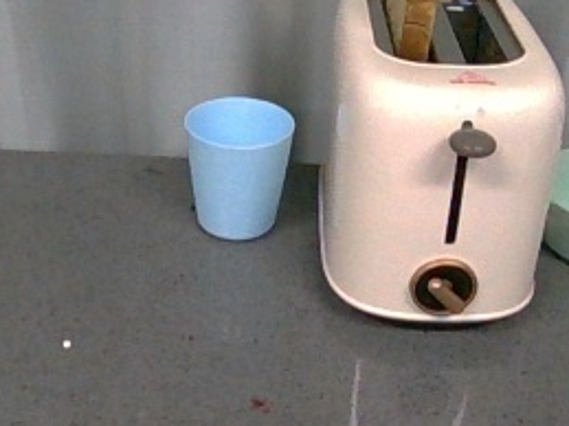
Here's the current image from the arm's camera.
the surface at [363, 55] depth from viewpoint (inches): 20.4
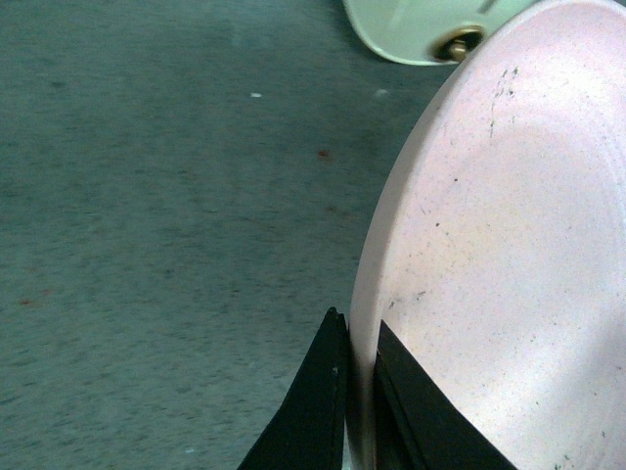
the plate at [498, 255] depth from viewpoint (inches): 5.3
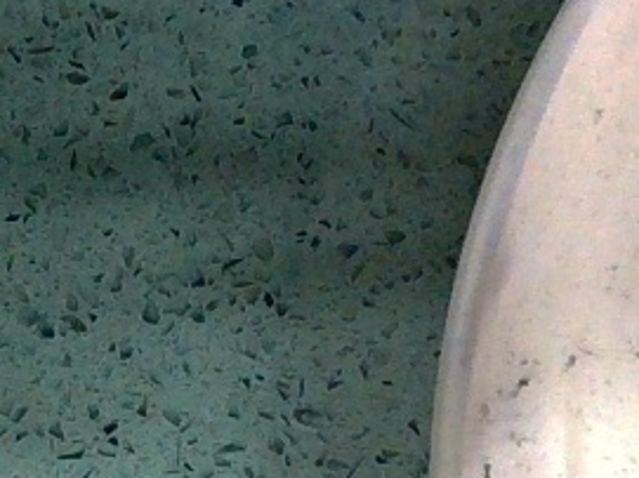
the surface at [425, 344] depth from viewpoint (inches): 5.4
